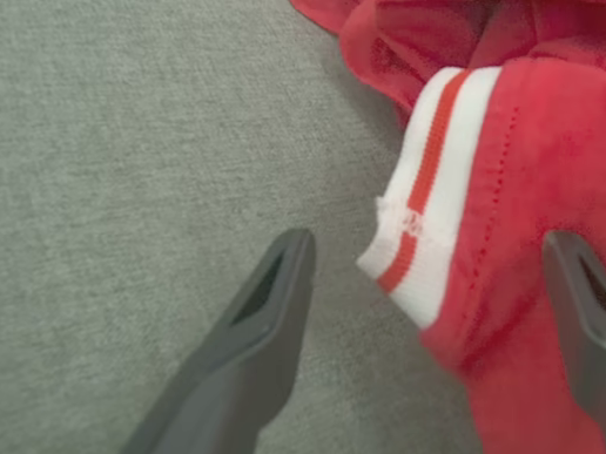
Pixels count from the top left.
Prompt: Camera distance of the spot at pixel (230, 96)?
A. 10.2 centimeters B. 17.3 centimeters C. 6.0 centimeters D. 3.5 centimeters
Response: B

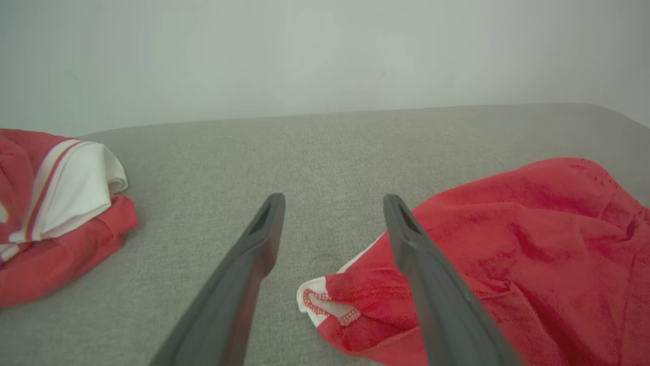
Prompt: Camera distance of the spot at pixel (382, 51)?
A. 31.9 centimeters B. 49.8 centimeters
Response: B

